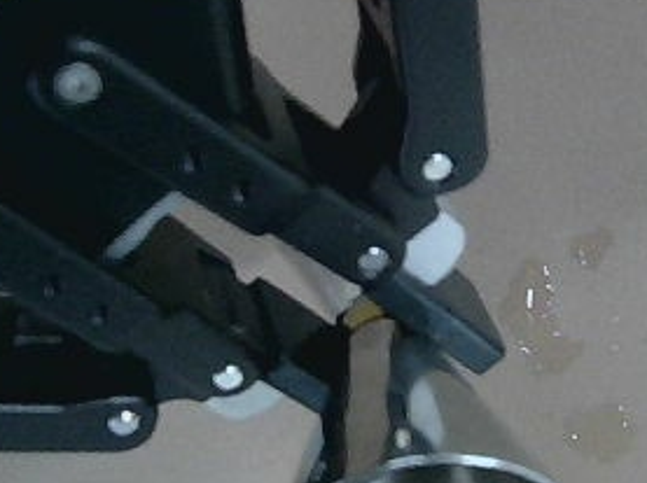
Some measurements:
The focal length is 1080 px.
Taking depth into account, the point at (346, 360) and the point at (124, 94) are 6.4 centimeters apart.
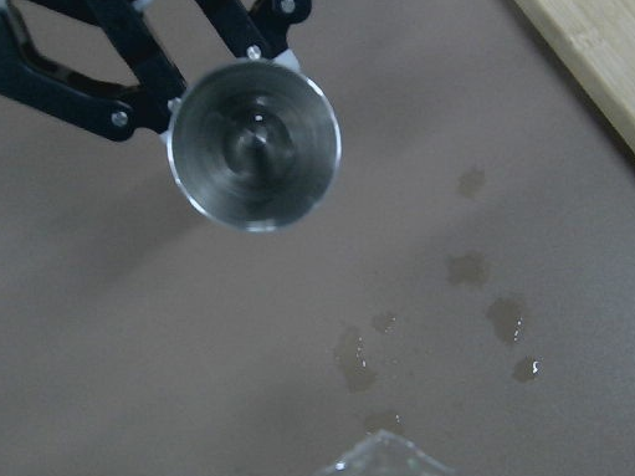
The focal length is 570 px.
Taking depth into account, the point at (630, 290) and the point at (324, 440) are 18.5 centimeters apart.
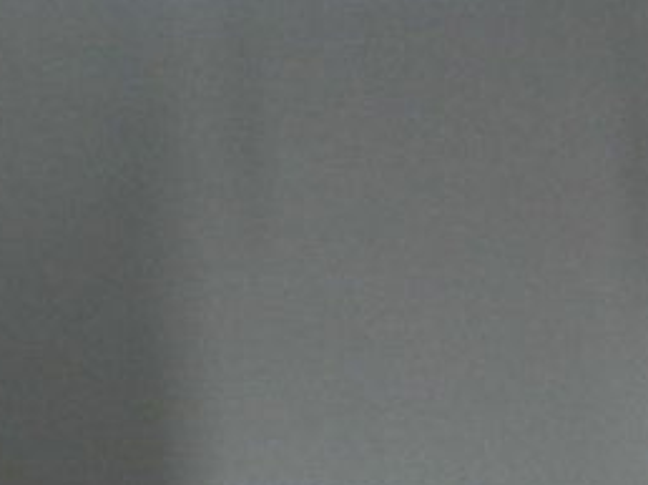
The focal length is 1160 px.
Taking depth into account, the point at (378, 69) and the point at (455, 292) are 6.2 centimeters apart.
